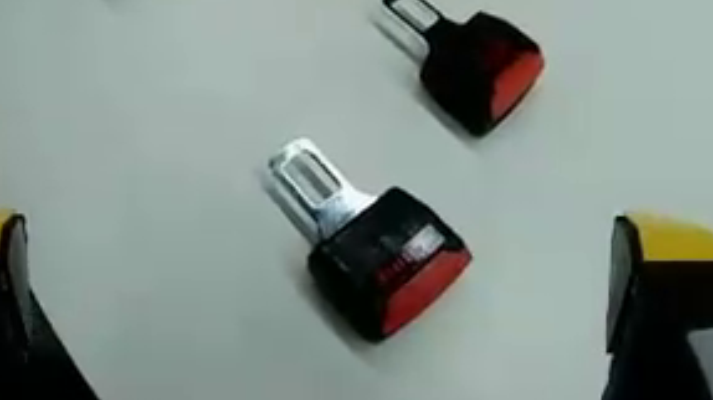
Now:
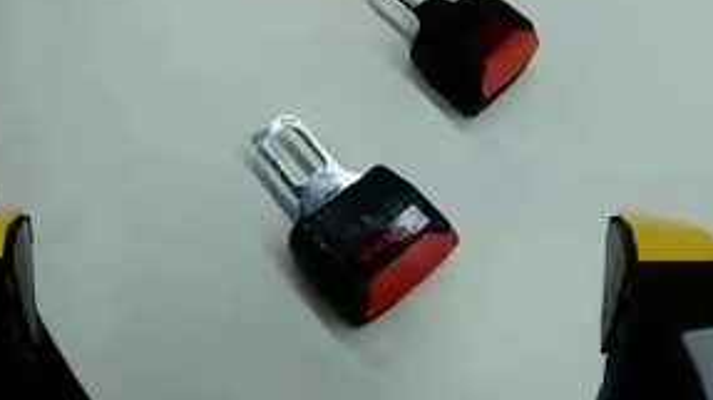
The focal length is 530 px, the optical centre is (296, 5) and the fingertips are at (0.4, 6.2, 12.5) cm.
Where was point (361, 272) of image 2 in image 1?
[380, 291]
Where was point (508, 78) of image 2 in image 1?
[515, 98]
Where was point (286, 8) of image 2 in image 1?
[296, 32]
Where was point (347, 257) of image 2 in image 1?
[368, 277]
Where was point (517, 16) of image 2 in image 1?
[524, 38]
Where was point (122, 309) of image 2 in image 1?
[139, 329]
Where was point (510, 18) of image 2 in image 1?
[517, 41]
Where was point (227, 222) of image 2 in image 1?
[243, 245]
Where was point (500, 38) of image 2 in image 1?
[508, 60]
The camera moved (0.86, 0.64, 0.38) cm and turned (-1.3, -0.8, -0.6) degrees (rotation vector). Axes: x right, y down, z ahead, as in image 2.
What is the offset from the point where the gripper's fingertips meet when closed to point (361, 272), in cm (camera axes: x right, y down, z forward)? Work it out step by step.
Match in image 1: (380, 291)
Lens distortion: too large to triangulate
Estimated depth ≈ 16.8 cm
Right of the camera ≈ 2.3 cm
Down from the camera ≈ 9.3 cm
Offset = (right, down, depth) − fingertips = (2.3, 9.3, 16.8) − (0.4, 6.2, 12.5) = (1.9, 3.1, 4.3) cm
Would the fingertips close on that exact spot? no
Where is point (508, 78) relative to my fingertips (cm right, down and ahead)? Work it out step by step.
Match in image 1: (515, 98)
Lens distortion: too large to triangulate
Estimated depth ≈ 24.1 cm
Right of the camera ≈ 10.2 cm
Down from the camera ≈ 3.5 cm
Offset = (right, down, depth) − fingertips = (10.2, 3.5, 24.1) − (0.4, 6.2, 12.5) = (9.8, -2.7, 11.6) cm
Would the fingertips close on that exact spot? no
